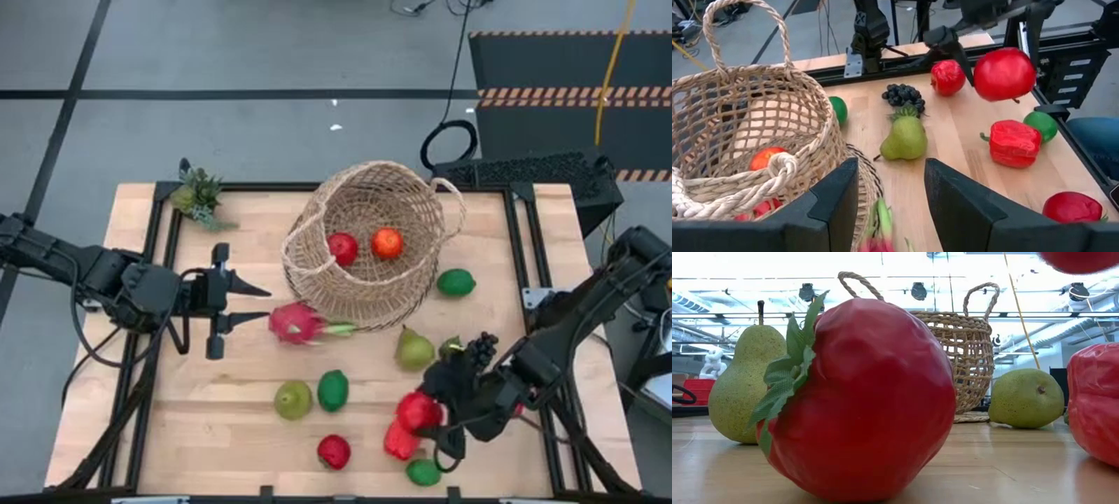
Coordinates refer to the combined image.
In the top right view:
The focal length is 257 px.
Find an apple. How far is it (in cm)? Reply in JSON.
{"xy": [1005, 74], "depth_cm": 34.5}
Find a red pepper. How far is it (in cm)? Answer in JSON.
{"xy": [1016, 142], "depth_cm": 41.6}
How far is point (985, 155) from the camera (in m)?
0.475
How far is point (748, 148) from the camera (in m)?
0.549
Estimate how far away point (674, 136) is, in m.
0.407
